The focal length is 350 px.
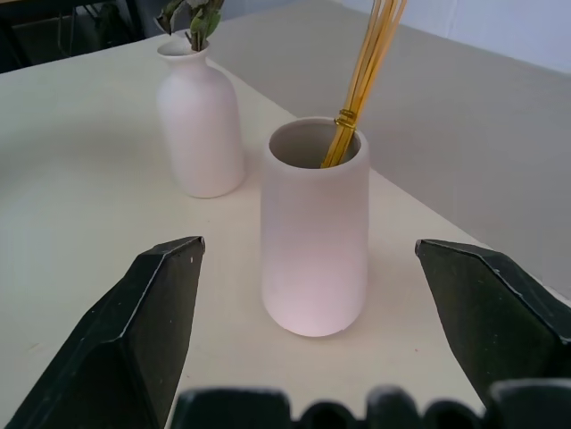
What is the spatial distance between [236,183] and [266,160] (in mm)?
180

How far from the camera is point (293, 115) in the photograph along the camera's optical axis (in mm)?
453

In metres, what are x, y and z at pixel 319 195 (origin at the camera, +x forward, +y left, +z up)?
(0.174, -0.019, 0.009)

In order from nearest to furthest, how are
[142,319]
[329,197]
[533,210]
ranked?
1. [142,319]
2. [329,197]
3. [533,210]

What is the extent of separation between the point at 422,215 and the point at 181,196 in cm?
23.0

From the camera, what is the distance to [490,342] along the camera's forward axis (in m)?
0.071

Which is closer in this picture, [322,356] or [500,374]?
[500,374]

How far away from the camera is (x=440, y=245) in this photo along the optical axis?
9.1 centimetres

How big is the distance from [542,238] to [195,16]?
0.332 meters

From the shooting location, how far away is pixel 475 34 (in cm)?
59.2

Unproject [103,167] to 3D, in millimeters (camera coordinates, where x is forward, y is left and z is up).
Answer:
(395, 199, 52)

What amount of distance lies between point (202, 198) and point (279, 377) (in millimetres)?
191

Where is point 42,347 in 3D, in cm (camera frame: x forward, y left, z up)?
(24.1, 16.5, -9.2)

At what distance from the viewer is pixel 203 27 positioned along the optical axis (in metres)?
0.272

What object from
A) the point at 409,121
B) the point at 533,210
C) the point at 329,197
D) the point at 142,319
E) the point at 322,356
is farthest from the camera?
the point at 409,121

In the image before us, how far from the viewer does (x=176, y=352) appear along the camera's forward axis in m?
0.077

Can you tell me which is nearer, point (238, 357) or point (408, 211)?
point (238, 357)

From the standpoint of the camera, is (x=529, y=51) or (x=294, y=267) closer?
(x=294, y=267)

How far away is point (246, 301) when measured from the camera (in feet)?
0.835

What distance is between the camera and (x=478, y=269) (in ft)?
0.246

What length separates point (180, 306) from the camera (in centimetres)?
8.2

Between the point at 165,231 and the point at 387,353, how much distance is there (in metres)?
0.211
